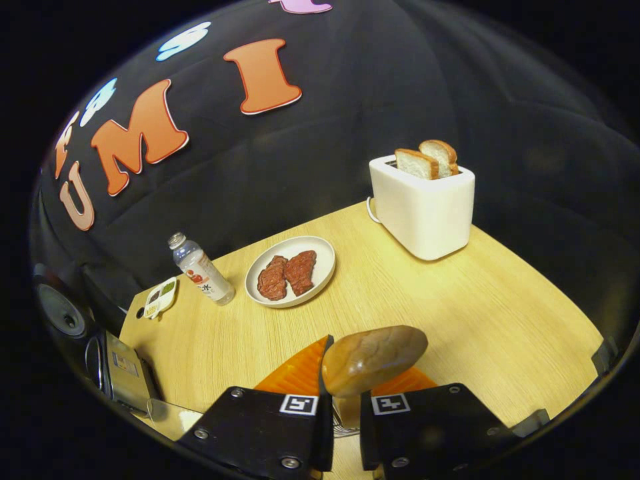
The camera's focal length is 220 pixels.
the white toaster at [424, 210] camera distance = 27.3cm.
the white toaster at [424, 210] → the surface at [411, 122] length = 46.5cm.
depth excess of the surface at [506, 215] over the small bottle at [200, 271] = 10.9cm.
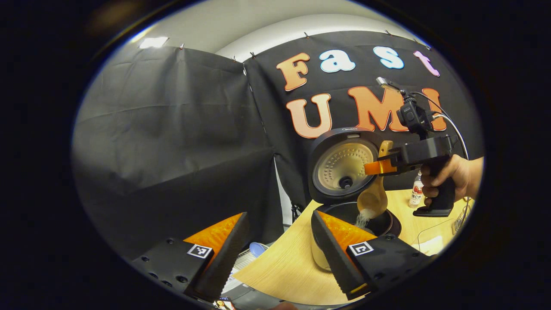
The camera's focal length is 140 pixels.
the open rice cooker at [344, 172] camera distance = 35.1cm.
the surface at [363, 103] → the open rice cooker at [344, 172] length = 54.7cm.
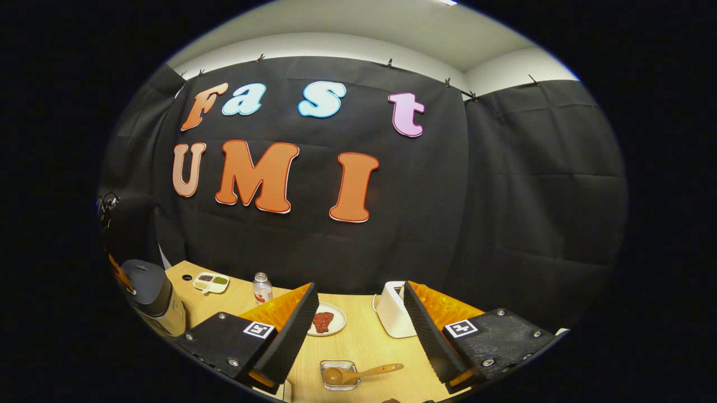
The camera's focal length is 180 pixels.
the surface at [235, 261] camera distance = 65.1cm.
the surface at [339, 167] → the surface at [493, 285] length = 85.9cm.
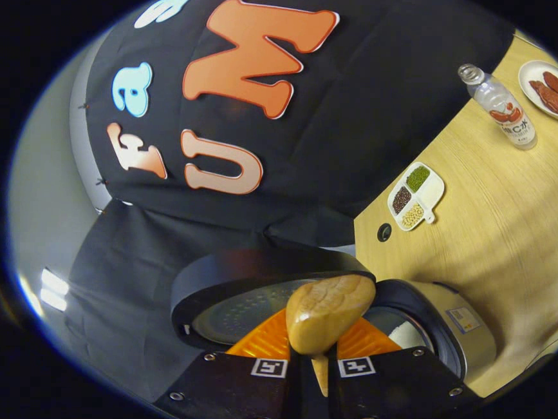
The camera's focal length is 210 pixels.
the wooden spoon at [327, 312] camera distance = 8.0cm.
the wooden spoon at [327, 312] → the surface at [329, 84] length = 50.2cm.
